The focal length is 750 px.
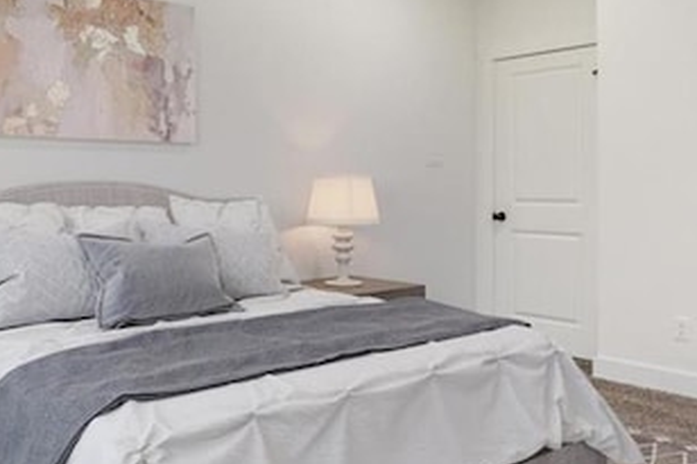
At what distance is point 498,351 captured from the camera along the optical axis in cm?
244

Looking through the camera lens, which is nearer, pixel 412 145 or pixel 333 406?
pixel 333 406

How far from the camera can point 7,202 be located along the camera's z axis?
3.21 metres

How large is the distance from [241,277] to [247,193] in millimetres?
1065

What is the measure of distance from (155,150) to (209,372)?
2.11 m

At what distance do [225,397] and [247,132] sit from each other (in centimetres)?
259

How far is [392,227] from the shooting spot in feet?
16.7

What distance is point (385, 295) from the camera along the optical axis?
164 inches

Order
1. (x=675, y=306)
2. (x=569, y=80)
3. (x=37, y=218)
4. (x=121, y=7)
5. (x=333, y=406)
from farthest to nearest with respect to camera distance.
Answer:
(x=569, y=80), (x=675, y=306), (x=121, y=7), (x=37, y=218), (x=333, y=406)

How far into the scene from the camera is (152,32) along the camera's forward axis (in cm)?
373

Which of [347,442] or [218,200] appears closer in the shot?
[347,442]

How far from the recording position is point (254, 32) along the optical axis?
422cm

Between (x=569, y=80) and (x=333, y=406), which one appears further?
(x=569, y=80)

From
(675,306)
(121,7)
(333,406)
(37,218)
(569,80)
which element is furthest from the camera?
(569,80)

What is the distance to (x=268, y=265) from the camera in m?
3.36

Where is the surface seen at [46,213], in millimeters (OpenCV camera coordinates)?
(-1285, -78, 3091)

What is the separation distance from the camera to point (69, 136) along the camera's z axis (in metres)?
3.46

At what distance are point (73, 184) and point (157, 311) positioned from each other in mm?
1084

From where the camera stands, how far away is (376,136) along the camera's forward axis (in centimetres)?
495

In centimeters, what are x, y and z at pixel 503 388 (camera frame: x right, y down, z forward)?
(48, 48, 242)

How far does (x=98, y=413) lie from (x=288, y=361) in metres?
0.57

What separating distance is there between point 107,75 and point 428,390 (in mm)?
2322

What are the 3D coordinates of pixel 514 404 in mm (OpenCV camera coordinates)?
(515, 534, 2431)
